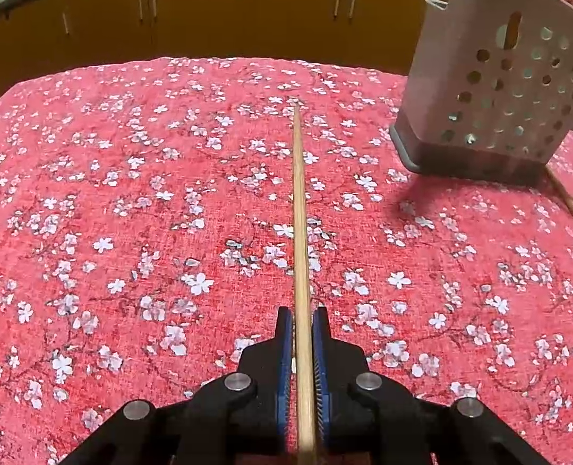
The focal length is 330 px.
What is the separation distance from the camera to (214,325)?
126mm

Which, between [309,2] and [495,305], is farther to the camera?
[309,2]

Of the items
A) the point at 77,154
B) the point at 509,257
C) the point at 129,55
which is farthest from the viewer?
the point at 129,55

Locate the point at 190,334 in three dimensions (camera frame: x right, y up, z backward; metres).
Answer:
(-0.038, -0.040, -0.123)

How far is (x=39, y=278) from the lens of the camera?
0.425ft

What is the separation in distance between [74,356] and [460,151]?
0.241 m

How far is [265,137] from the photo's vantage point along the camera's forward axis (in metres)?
0.211

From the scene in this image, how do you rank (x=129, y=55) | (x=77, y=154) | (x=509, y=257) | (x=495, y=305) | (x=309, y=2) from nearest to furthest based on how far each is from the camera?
(x=495, y=305), (x=509, y=257), (x=77, y=154), (x=309, y=2), (x=129, y=55)

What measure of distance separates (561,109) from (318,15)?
3.819 ft

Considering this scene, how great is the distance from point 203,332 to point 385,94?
9.80 inches

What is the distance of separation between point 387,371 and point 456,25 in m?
0.168

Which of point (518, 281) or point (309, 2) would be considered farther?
point (309, 2)

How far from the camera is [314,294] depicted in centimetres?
13.8

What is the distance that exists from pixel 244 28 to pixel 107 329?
1.274m

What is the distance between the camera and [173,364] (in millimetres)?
114

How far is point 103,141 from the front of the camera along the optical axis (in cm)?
20.2

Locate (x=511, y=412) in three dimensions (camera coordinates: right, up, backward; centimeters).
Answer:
(9.7, -7.9, -10.2)

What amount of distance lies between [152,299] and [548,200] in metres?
0.278

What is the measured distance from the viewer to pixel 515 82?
14.2cm

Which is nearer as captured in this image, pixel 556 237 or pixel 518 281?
pixel 518 281

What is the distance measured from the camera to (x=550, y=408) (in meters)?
0.100

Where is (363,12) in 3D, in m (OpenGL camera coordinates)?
(0.284, 0.847, -1.028)

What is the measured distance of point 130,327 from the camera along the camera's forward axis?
12.2 cm
